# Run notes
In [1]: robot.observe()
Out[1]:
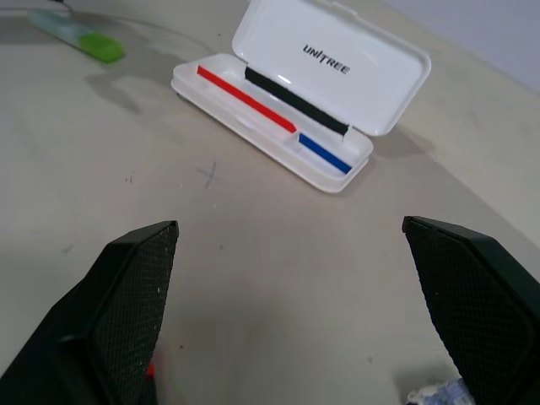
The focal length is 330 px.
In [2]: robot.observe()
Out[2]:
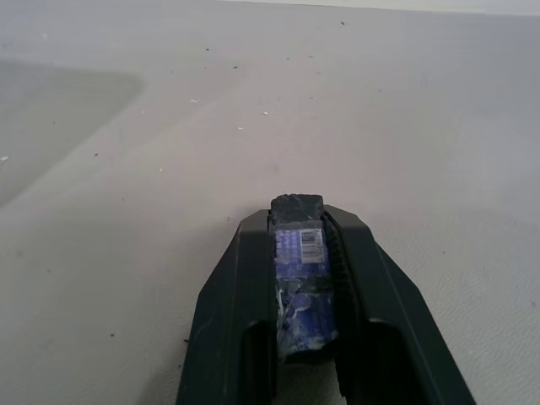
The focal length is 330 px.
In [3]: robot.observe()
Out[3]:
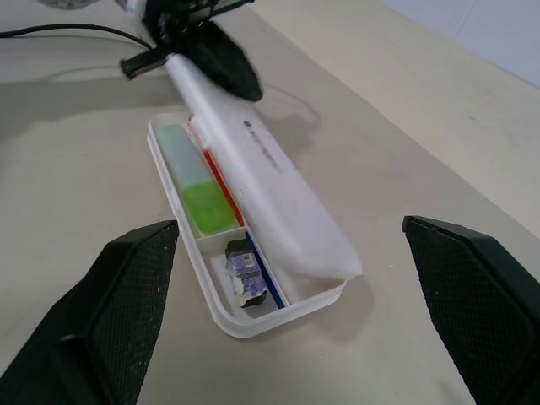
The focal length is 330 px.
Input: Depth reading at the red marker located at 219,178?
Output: Measured from the camera, the red marker located at 219,178 is 24 cm away.
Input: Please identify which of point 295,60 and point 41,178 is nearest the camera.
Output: Out of point 295,60 and point 41,178, closest to the camera is point 41,178.
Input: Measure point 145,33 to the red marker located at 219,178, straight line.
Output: The Euclidean distance from point 145,33 to the red marker located at 219,178 measures 11 cm.
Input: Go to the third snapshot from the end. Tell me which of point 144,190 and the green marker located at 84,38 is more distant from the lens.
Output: Of the two, point 144,190 and the green marker located at 84,38, the farther is the green marker located at 84,38.
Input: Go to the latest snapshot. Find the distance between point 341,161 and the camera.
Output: The camera is separated from point 341,161 by 30 cm.
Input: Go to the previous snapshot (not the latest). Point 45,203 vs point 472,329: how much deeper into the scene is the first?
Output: The distance from the camera to point 45,203 exceeds that to point 472,329 by 3 cm.
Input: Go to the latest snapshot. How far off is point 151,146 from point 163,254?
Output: In the real scene, point 163,254 and point 151,146 are separated by 20 cm, point to point.
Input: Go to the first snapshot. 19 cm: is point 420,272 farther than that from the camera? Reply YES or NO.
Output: NO.
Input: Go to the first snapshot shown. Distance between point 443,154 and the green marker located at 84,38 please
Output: The 3D distance between point 443,154 and the green marker located at 84,38 comes to 38 cm.
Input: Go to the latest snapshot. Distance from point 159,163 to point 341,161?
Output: Going straight from point 341,161 to point 159,163 covers 16 cm.
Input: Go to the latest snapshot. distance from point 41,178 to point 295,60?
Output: The segment joining point 41,178 and point 295,60 has a length of 33 cm.
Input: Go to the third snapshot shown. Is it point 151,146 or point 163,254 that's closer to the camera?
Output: Looking at point 151,146 and point 163,254, the camera sits closer to point 163,254.
